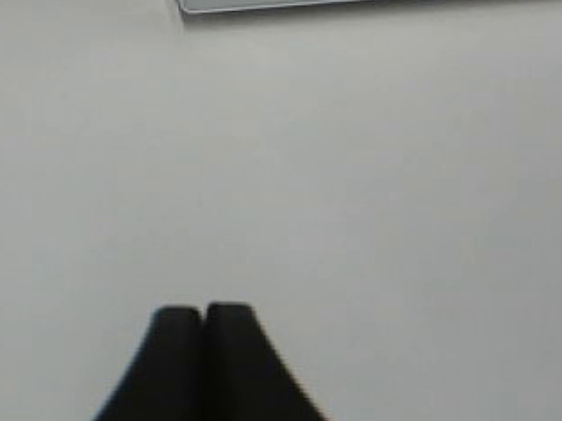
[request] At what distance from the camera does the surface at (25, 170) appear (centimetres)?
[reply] about 45.6 cm
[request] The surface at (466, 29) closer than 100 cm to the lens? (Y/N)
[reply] Y
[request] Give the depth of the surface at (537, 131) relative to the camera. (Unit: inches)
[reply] about 20.0 in
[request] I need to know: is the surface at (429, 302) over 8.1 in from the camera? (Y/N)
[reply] Y
